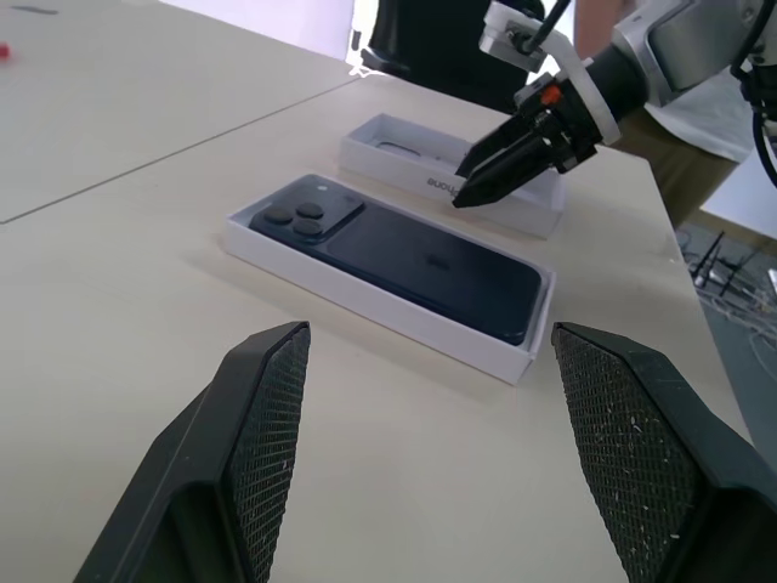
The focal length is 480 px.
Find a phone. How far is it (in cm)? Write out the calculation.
Position in the image: (306, 218)
Opposite edges: (268, 198), (532, 310)
Span in pixels = √((532 − 268)² + (310 − 198)²) = 287 px
True span ≈ 15.8 cm
Distance = focal length × true span ÷ span in pixels = 480 × 15.8 ÷ 287 = 26.4 cm
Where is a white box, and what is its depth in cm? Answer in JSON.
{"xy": [373, 152], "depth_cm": 37.8}
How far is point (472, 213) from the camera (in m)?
0.376
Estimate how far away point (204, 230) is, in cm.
28.1
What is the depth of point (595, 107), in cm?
28.7
